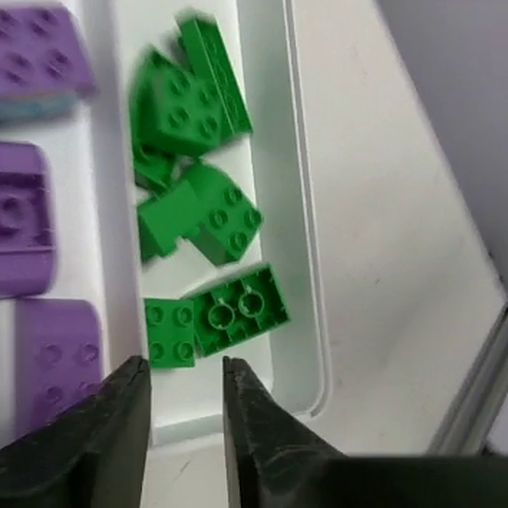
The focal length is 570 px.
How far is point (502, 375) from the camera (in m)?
0.502
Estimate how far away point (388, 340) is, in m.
0.400
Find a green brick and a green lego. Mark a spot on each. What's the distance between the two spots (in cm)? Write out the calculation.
Green brick: pixel (198, 32), depth ≈ 27.2 cm
Green lego: pixel (240, 307), depth ≈ 28.0 cm
Gap in the image plane ≈ 13.5 cm
Depth gap = 28.0 - 27.2 = 0.8 cm
Distance = √(gap in the image plane² + depth gap²) = √(13.5² + 0.8²) = 13.5 cm
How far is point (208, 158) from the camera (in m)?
0.303
